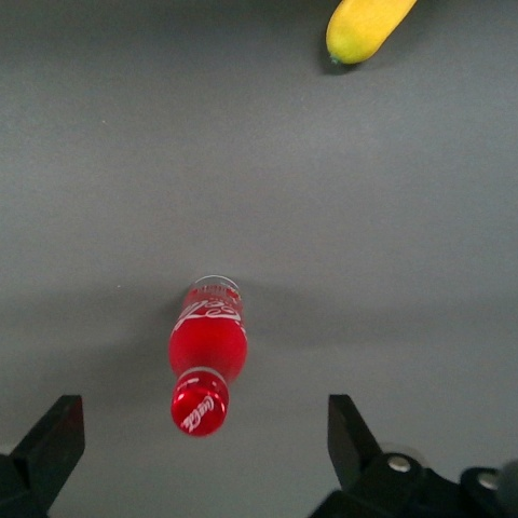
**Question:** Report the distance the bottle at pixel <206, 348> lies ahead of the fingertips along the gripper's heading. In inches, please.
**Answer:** 3.0 in

